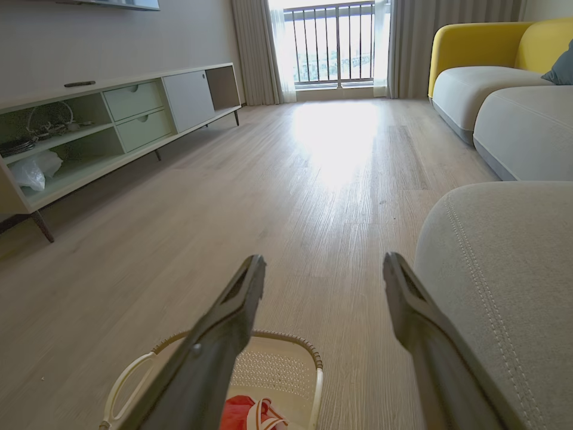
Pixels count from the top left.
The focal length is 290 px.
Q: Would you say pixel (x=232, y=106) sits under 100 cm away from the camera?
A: No
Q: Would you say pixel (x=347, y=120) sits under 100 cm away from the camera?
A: No
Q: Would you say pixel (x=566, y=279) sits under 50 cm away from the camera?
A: Yes
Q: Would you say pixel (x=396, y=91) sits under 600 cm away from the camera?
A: Yes
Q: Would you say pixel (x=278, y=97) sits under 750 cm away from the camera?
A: Yes
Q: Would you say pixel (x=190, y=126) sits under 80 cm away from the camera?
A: No
